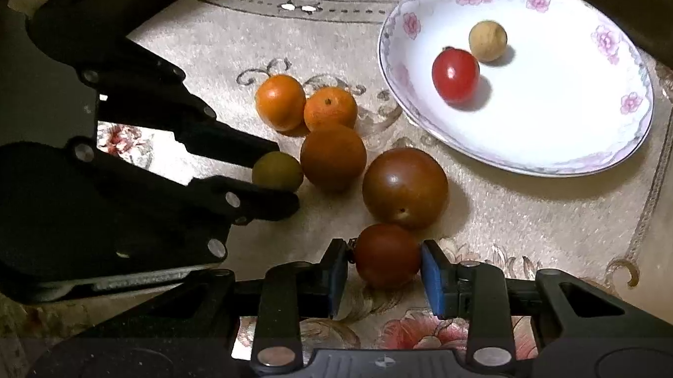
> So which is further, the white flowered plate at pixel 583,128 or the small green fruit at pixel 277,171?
white flowered plate
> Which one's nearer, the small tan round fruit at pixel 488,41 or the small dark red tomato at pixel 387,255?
small dark red tomato
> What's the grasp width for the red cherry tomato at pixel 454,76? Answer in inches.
1.1
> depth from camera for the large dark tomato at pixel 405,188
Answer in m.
0.160
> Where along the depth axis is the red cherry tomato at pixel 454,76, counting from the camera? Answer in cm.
20.3
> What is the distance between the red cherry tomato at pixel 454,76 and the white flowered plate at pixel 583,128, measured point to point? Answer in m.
0.086
